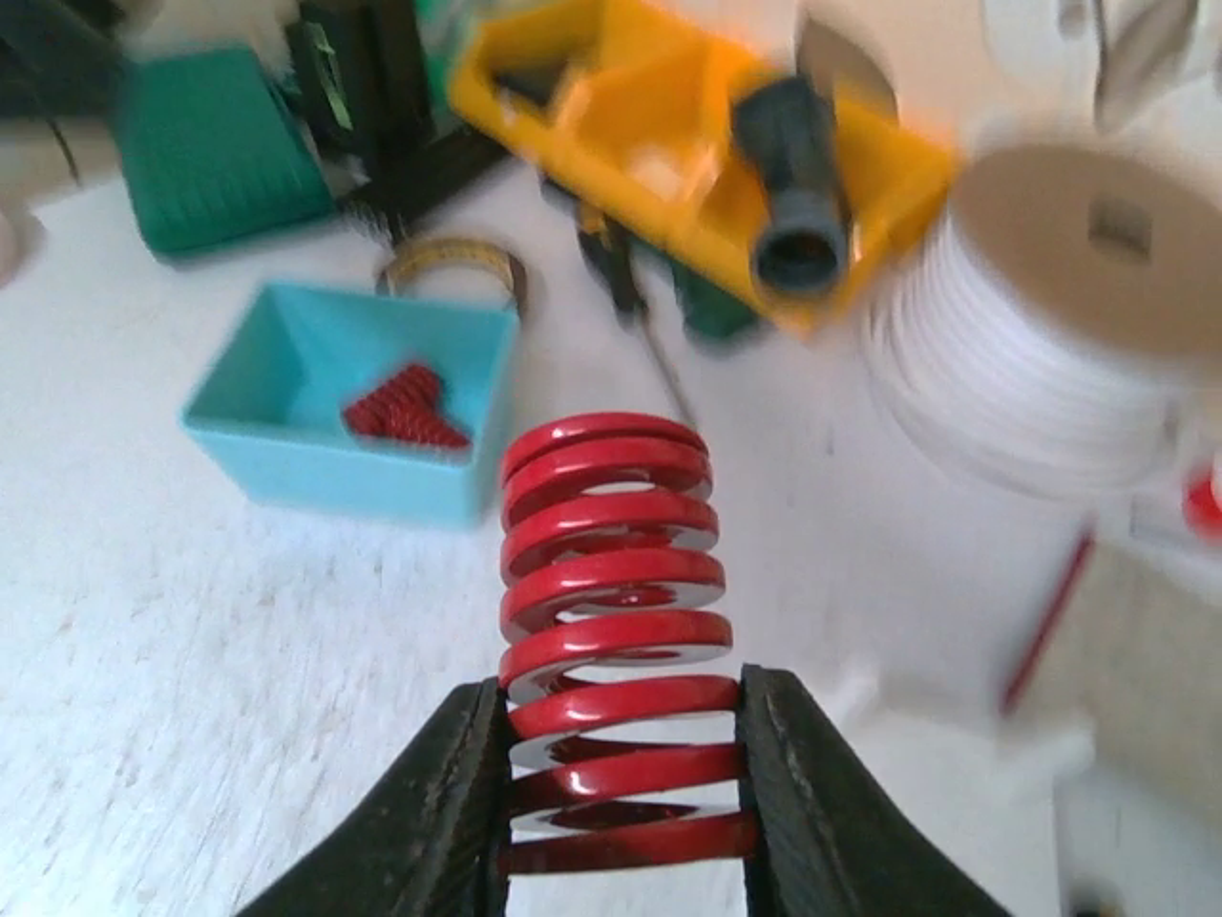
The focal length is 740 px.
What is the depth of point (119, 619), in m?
0.355
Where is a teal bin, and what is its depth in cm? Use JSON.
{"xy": [308, 352], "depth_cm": 42.6}
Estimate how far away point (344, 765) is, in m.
0.323
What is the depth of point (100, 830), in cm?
30.2
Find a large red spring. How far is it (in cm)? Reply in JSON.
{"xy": [608, 572], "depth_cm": 9.6}
